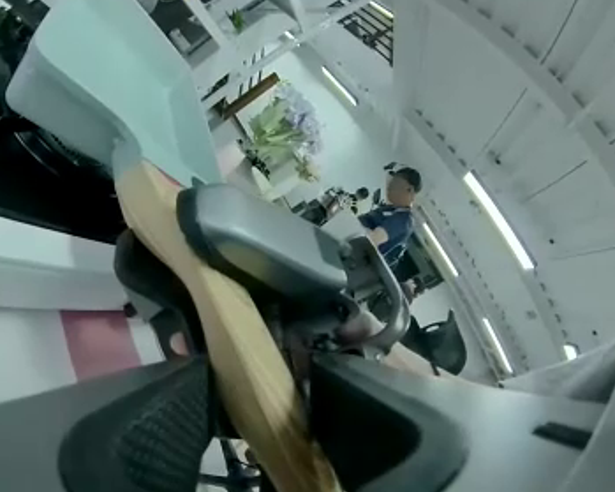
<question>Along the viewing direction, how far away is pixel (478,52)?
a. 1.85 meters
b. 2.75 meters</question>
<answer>a</answer>
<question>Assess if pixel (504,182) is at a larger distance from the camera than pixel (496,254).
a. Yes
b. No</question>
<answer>b</answer>
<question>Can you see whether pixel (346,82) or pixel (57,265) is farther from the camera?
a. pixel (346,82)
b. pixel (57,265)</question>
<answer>a</answer>
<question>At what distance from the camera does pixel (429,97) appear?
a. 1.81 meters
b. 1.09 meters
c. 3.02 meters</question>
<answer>c</answer>
